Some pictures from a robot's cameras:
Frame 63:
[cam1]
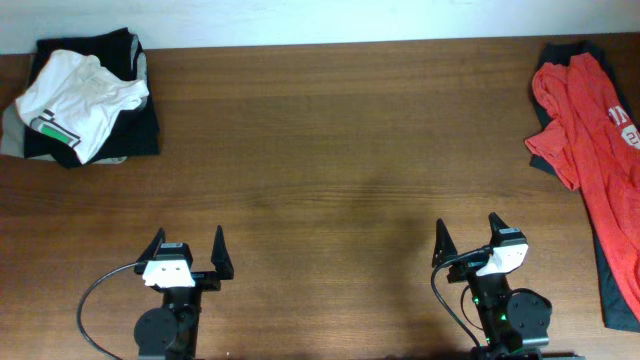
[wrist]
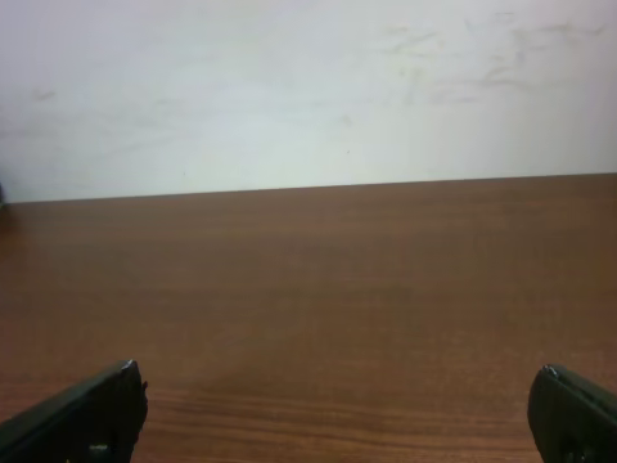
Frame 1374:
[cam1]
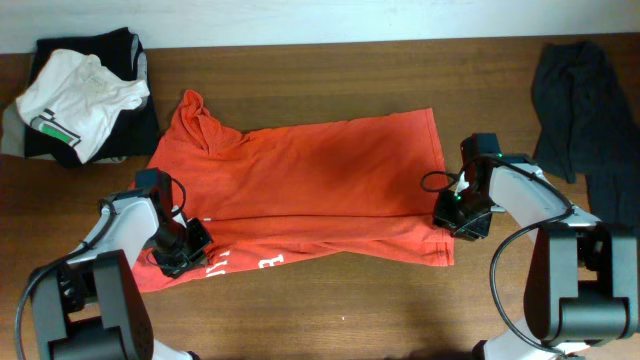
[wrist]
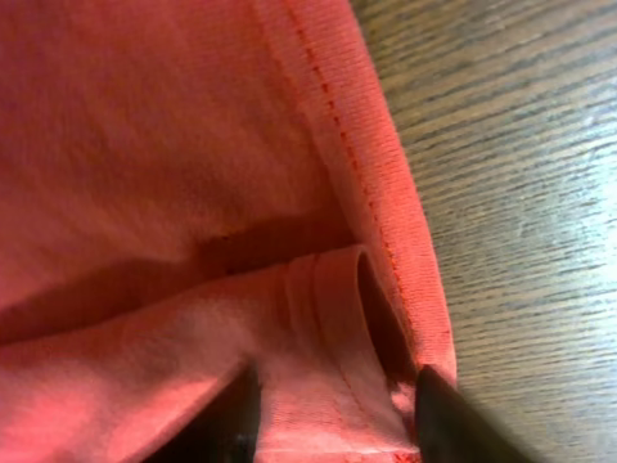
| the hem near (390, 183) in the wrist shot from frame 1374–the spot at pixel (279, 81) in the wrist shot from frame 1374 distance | 1.1 in. |
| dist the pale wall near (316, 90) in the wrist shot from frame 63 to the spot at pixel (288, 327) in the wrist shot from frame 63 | 13.6 in. |
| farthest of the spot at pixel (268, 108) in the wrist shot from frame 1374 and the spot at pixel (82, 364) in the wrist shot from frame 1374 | The spot at pixel (82, 364) in the wrist shot from frame 1374. |
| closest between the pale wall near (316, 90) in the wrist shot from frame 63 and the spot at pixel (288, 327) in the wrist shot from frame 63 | The spot at pixel (288, 327) in the wrist shot from frame 63. |
